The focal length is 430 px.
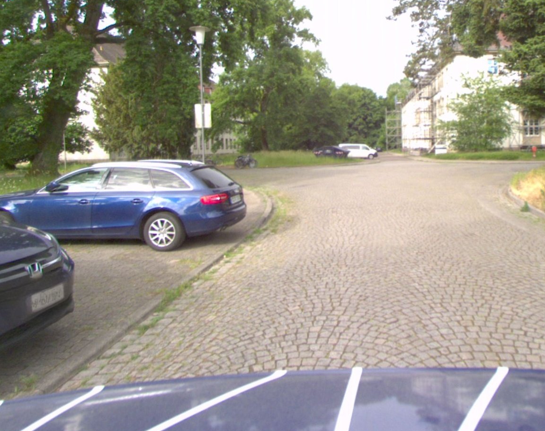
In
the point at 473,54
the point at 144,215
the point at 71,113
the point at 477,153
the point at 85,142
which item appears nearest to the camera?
the point at 144,215

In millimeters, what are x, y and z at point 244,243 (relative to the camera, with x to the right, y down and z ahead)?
(-447, 492, 8600)

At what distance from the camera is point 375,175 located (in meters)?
23.0

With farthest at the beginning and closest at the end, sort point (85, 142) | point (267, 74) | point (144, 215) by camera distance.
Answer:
point (267, 74) → point (85, 142) → point (144, 215)

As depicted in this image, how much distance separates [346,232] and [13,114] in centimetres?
2051

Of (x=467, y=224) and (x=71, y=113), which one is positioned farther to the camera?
(x=71, y=113)

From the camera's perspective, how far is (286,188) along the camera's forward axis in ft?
60.0

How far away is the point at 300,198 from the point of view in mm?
14640

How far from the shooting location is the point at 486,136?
38.4m

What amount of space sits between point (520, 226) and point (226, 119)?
4993cm

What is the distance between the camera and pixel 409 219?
9.57 m

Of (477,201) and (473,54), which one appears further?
(473,54)

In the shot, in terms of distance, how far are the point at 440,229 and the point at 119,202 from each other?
5820mm

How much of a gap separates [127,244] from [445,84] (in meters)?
52.6

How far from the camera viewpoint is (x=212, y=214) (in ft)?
23.9

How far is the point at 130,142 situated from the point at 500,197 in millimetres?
36296

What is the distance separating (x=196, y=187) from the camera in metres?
7.46

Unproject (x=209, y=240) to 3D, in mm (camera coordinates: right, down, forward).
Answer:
(-941, 367, 7436)

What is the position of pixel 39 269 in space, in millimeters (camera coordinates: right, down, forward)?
(-1782, 391, 3965)

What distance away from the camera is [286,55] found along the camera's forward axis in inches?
2219

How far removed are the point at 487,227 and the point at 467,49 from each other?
848cm

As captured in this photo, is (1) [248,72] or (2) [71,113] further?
(1) [248,72]

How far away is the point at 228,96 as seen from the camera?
5581cm
